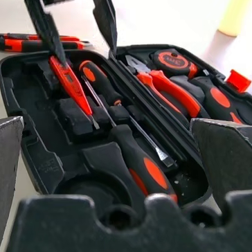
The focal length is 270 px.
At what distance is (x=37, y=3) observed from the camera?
262 mm

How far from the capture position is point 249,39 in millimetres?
681

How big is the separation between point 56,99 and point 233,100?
0.733 ft

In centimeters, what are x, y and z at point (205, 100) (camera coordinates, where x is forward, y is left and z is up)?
(33.9, -9.4, 3.1)

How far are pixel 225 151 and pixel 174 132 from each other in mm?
197

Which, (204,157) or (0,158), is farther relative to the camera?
(204,157)

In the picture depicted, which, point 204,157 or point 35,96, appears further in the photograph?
point 35,96

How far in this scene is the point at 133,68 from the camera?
1.163 ft

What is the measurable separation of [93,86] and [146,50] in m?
0.124

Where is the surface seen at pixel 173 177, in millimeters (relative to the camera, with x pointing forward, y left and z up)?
(260, -43, -47)

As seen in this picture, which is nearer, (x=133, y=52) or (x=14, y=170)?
(x=14, y=170)

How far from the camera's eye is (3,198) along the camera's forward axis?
7.3 cm

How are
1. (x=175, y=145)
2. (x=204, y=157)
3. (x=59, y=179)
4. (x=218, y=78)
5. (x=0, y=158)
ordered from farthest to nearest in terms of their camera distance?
(x=218, y=78) → (x=175, y=145) → (x=59, y=179) → (x=204, y=157) → (x=0, y=158)

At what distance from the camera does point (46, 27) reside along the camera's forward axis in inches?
10.82

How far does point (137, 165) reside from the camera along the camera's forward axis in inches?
9.24

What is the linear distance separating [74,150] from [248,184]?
0.197 meters

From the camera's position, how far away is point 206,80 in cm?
37.2

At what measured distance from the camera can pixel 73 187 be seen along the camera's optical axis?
8.63 inches

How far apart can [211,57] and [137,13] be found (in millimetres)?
221

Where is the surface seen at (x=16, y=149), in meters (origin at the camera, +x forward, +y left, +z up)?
(0.091, 0.038, -0.008)

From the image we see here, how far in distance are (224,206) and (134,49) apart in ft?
1.147

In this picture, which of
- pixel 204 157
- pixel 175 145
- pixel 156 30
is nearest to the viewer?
pixel 204 157

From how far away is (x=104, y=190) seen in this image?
225 millimetres
